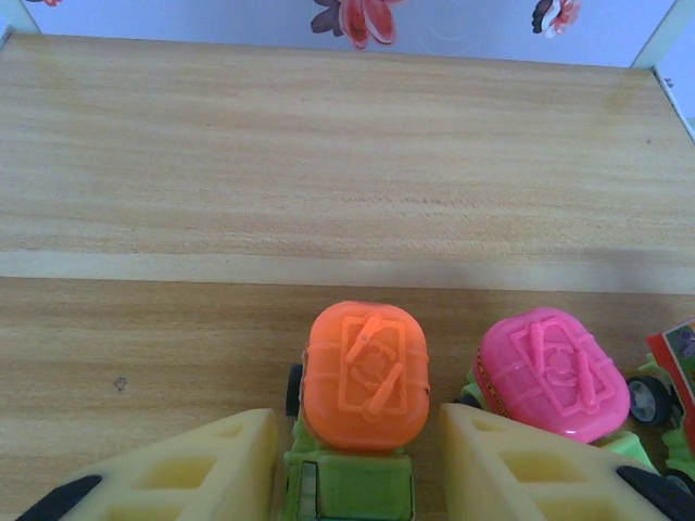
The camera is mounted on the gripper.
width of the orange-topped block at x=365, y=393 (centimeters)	2.4
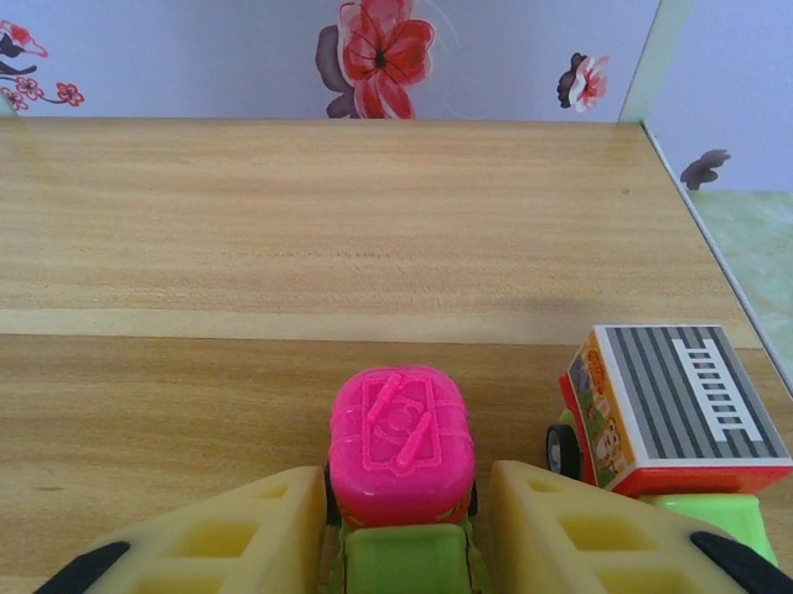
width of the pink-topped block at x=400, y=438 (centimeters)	2.5
